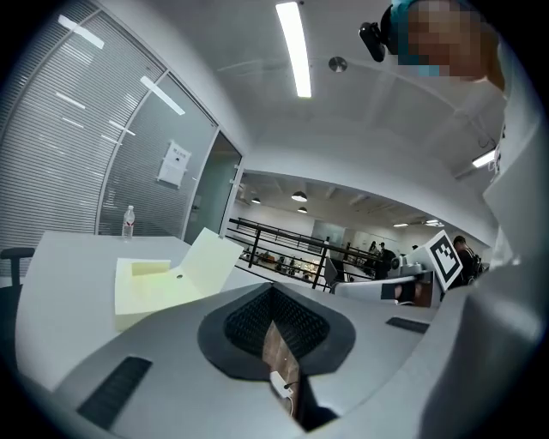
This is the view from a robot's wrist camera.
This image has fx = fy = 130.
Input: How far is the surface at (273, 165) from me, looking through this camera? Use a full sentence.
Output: The scene depth at the surface at (273, 165) is 2.47 metres.
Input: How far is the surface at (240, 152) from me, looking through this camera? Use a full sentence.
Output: The scene depth at the surface at (240, 152) is 2.35 metres.
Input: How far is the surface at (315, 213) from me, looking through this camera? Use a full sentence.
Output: The scene depth at the surface at (315, 213) is 5.36 metres.
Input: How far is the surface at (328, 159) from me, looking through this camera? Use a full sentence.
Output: The scene depth at the surface at (328, 159) is 2.21 metres.
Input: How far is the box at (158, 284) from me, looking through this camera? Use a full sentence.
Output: The scene depth at the box at (158, 284) is 0.37 metres.
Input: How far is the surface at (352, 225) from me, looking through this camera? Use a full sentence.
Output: The scene depth at the surface at (352, 225) is 5.16 metres.
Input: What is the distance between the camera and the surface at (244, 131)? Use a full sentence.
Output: The surface at (244, 131) sits 2.23 metres from the camera.
